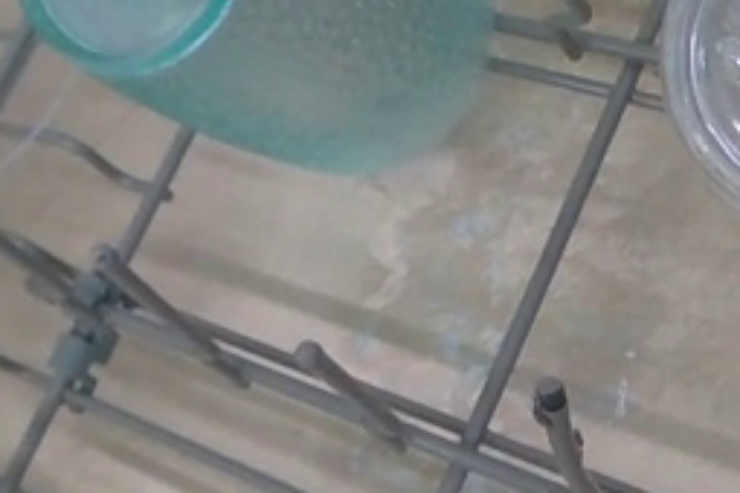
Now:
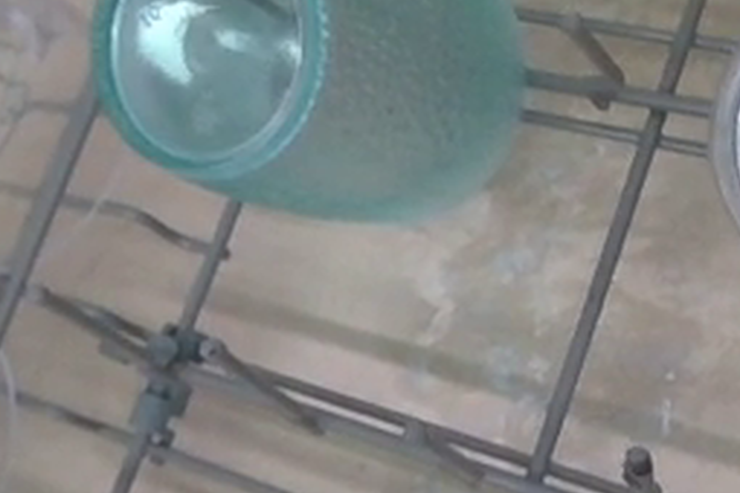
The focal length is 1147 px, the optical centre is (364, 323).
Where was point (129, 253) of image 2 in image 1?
[76, 198]
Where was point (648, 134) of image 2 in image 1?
[620, 87]
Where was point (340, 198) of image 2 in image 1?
[274, 121]
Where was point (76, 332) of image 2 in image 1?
[14, 276]
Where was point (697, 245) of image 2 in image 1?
[670, 217]
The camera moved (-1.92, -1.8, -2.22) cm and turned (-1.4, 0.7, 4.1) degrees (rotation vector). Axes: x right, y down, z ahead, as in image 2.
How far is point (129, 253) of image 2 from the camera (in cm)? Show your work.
Match in image 1: (76, 198)
Lens distortion: small
With the camera's turn undone = (76, 198) rotated by (1.4, -0.7, -4.1) degrees = (51, 191)
Disparity in x = 51 - 129 = -78 px
Pixels from centre = 51 - 364 = -313 px
Depth = (focal length × move right - pixels from centre × move ahead) / disparity = (1147 × (-1.92) - (-313) × (-2.22)) / (-78) = (-2202.24 - 694.86) / (-78) = -2897.1 / (-78) = 37.1 cm
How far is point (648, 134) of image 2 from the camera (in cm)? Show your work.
Match in image 1: (620, 87)
Lens distortion: small
With the camera's turn undone = (620, 87) rotated by (1.4, -0.7, -4.1) degrees = (588, 41)
Disparity in y = 41 - 134 = -93 px
Pixels from centre = 41 - 323 = -282 px
Depth = (focal length × move down - pixels from centre × move ahead) / disparity = (1147 × (-1.8) - (-282) × (-2.22)) / (-93) = (-2064.6 - 626.04) / (-93) = -2690.64 / (-93) = 28.9 cm
